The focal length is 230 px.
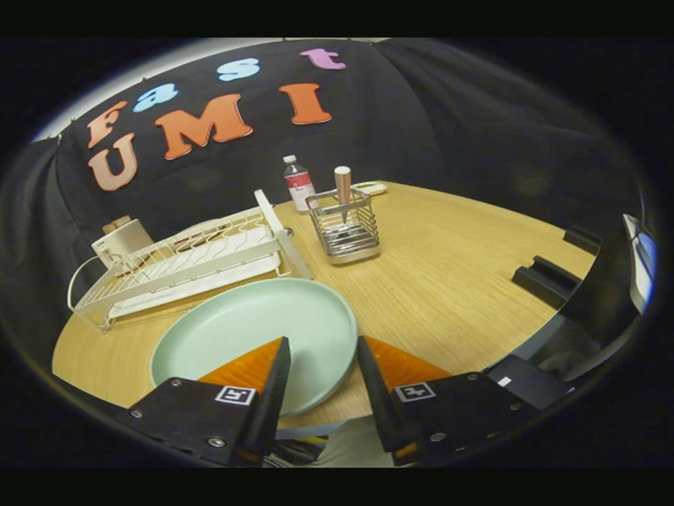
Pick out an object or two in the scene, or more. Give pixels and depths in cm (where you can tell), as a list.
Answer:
- small bottle (299,184): 53.3 cm
- white dish rack (188,263)
- pale green plate (251,330): 20.2 cm
- spoon (342,186)
- wooden table (455,281): 21.7 cm
- wire basket (346,235)

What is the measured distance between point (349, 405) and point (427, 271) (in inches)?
6.98

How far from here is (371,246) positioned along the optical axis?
284mm

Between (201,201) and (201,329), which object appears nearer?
(201,329)

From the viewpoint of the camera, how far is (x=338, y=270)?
0.29 m

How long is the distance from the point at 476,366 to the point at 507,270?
0.14 meters

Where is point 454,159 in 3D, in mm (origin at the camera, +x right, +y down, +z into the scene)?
(531, -472, 845)

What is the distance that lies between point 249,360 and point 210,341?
4.98 inches

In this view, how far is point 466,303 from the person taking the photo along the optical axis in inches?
7.30

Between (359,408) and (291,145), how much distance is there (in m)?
0.86

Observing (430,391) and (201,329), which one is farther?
(201,329)

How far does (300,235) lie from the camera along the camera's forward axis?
0.42 metres

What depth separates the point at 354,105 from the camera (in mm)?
716

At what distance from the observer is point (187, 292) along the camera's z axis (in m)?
0.30

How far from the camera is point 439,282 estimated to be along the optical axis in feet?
0.73

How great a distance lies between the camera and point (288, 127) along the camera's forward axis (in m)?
0.71

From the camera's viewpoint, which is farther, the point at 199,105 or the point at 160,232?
the point at 160,232

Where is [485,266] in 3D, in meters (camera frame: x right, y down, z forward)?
(0.170, 0.015, 0.222)
